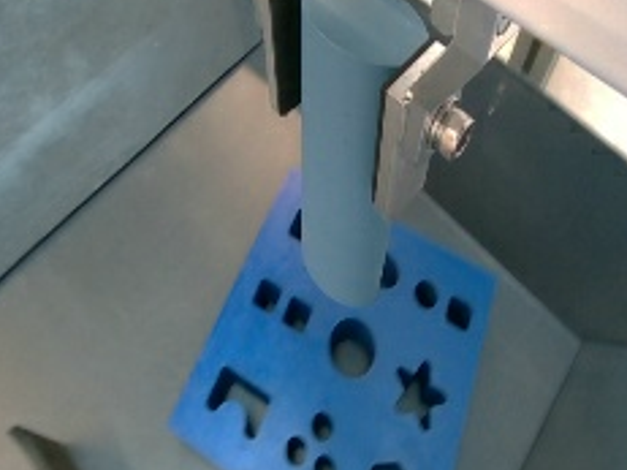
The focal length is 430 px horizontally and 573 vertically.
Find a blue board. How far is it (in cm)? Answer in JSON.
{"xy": [346, 422], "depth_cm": 36.2}
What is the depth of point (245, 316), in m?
0.399
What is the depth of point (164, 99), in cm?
53.8
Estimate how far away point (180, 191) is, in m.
0.510
